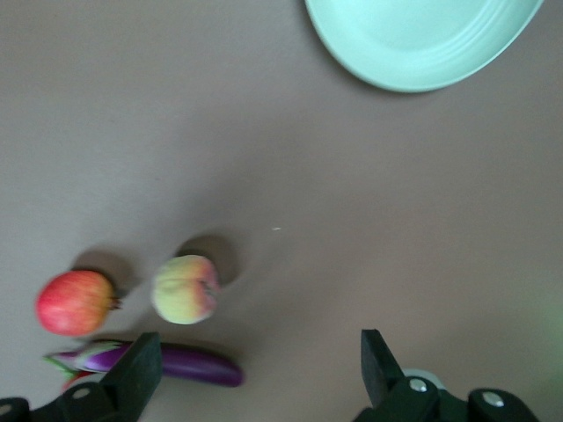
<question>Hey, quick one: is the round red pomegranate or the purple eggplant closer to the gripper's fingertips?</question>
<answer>round red pomegranate</answer>
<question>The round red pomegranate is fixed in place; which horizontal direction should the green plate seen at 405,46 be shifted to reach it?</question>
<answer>left</answer>
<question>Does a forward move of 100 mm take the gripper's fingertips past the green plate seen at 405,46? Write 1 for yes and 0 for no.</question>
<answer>0</answer>
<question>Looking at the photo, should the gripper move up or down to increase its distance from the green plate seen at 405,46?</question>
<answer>down</answer>
